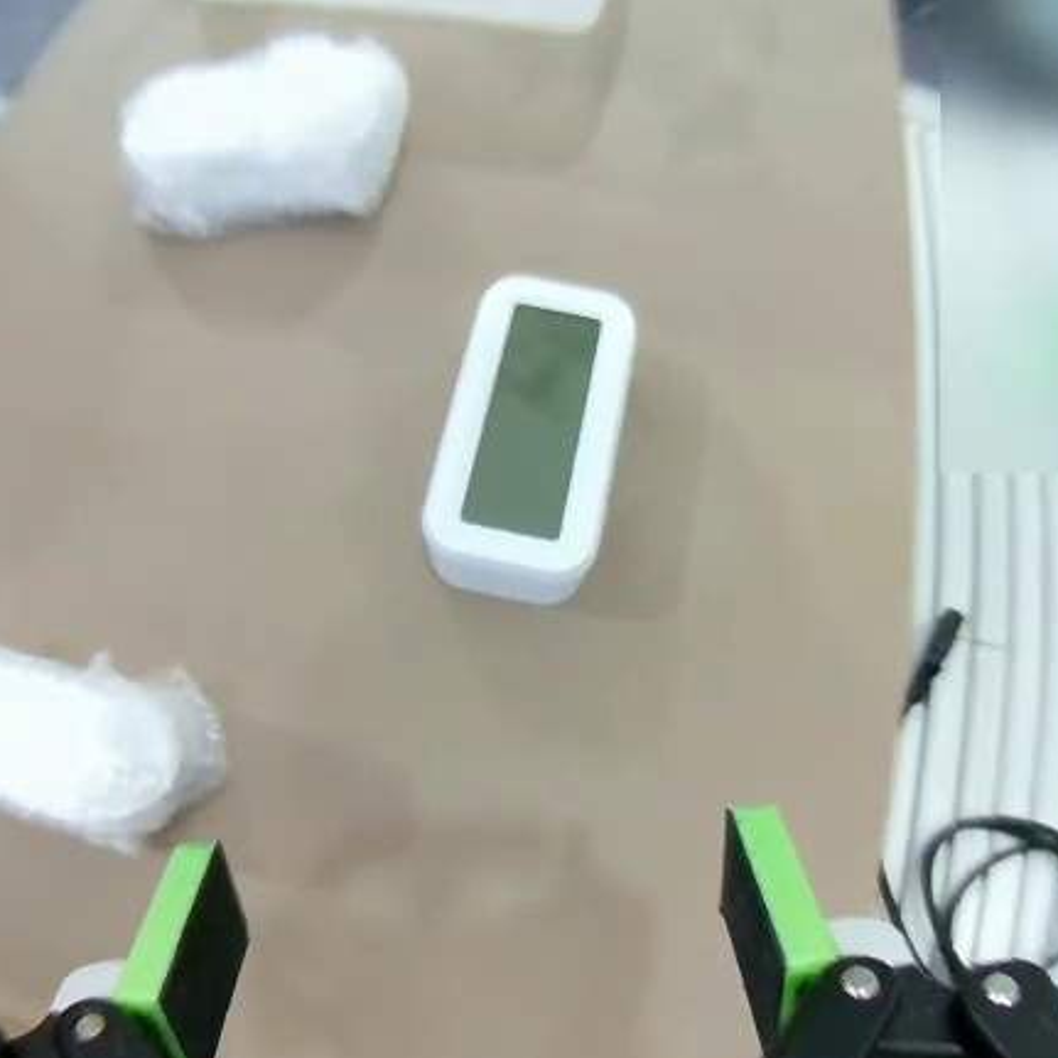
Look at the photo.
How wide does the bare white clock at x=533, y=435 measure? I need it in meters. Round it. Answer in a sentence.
The real-world width of the bare white clock at x=533, y=435 is close to 0.07 meters.
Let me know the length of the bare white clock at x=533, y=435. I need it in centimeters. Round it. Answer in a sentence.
In real life, the bare white clock at x=533, y=435 is about 14 centimeters long.
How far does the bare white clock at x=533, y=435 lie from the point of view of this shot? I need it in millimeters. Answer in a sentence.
In camera coordinates, the bare white clock at x=533, y=435 has a depth of 360 millimeters.
